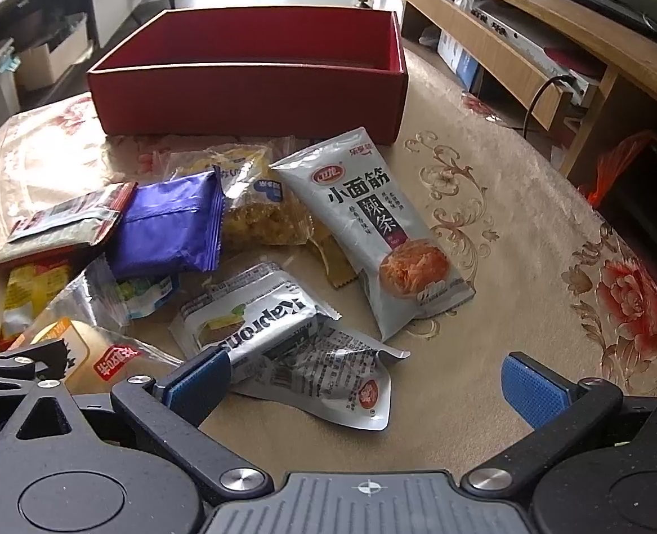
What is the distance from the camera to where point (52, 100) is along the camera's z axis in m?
0.716

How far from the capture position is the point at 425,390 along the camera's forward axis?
215 millimetres

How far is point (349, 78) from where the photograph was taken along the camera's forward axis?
29.6 centimetres

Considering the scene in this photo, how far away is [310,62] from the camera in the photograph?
0.445 m

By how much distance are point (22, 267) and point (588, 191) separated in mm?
577

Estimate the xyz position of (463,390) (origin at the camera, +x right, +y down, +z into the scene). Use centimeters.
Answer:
(7.2, 6.8, 21.4)

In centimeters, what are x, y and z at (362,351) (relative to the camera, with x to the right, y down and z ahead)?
(1.7, 4.3, 21.0)

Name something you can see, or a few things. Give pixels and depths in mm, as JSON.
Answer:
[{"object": "crumpled silver packet", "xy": [331, 379], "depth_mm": 203}, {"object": "long grey spicy-strip packet", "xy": [376, 226], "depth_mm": 247}, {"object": "wooden TV cabinet", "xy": [595, 29], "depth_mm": 359}]

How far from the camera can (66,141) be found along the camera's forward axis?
0.345 metres

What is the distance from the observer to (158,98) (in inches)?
12.46

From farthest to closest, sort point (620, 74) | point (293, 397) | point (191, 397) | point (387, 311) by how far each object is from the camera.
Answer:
point (620, 74)
point (387, 311)
point (293, 397)
point (191, 397)

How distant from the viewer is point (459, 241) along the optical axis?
28.0 cm

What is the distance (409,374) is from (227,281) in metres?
0.114

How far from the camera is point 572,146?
1.464ft

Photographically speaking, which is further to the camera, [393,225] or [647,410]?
[393,225]

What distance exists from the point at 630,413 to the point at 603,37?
1.472 ft

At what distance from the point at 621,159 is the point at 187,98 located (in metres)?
0.462

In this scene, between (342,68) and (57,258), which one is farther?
(342,68)
